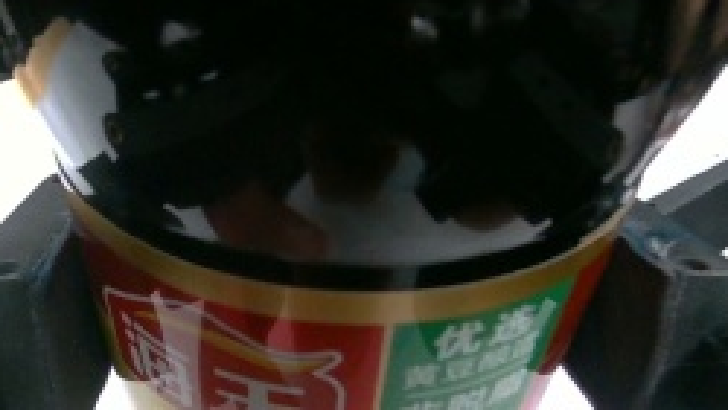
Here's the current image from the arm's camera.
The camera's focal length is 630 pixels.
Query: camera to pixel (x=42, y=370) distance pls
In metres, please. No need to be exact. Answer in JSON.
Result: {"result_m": 0.07}
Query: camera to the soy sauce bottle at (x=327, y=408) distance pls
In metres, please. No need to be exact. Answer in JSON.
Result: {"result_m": 0.07}
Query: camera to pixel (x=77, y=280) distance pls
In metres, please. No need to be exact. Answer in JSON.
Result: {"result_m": 0.08}
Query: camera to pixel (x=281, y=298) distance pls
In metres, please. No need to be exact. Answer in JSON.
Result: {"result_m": 0.06}
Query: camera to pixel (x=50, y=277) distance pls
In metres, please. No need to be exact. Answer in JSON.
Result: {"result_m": 0.07}
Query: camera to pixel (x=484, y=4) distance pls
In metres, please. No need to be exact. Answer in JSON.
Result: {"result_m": 0.05}
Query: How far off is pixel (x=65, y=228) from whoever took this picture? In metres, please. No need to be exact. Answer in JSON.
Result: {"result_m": 0.08}
